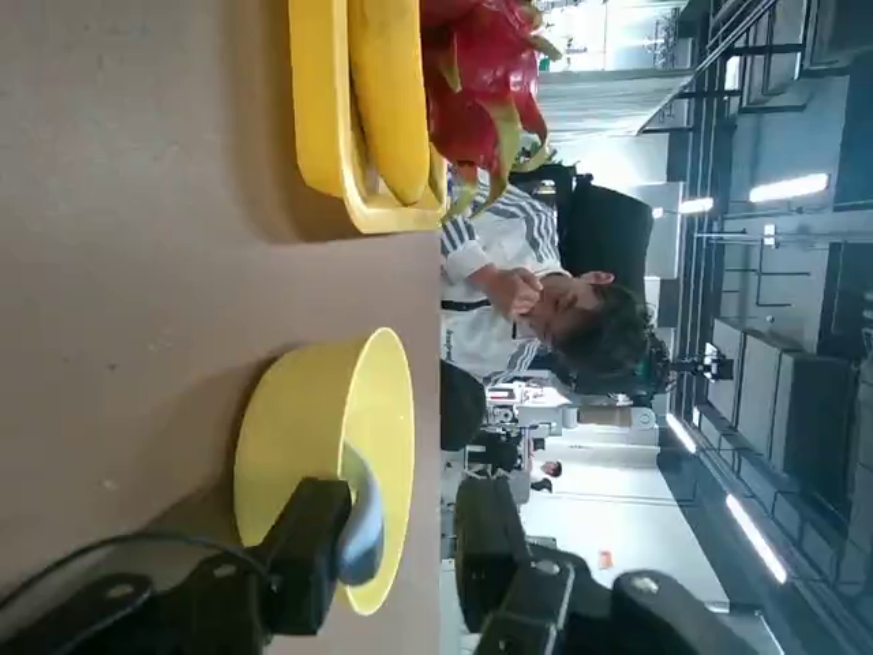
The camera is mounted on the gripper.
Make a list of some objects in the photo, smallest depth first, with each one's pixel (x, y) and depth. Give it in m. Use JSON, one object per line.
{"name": "yellow bowl", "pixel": [314, 400], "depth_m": 0.187}
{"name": "yellow bowl", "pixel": [330, 146], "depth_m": 0.225}
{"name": "yellow banana", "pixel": [385, 51], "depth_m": 0.274}
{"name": "red dragon fruit", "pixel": [480, 64], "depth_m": 0.330}
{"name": "black office chair", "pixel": [463, 397], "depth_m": 0.723}
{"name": "black office chair", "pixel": [604, 229], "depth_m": 1.211}
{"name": "white curtain", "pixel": [576, 107], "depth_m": 5.933}

